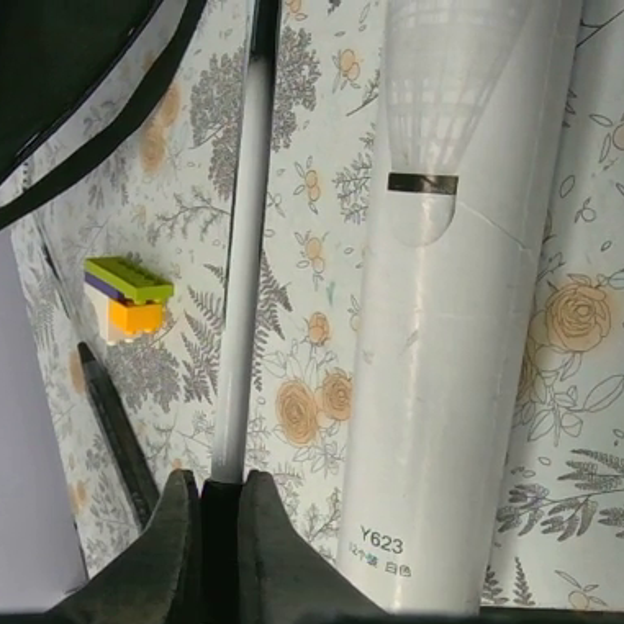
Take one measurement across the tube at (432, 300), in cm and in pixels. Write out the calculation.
Real size: about 6.0 cm
Edges: (362, 293), (530, 310)
Size in pixels = sqrt((530 - 362)^2 + (310 - 293)^2) = 169 px
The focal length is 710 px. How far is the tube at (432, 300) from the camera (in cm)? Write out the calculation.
Depth = focal length * real size / size in pixels = 710 * 6.0 / 169 = 25.2 cm
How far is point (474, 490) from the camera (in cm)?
27.4
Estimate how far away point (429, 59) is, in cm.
22.7
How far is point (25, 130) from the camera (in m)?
0.475
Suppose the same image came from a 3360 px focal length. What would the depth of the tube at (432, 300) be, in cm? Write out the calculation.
Depth = focal length * real size / size in pixels = 3360 * 6.0 / 169 = 119.3 cm
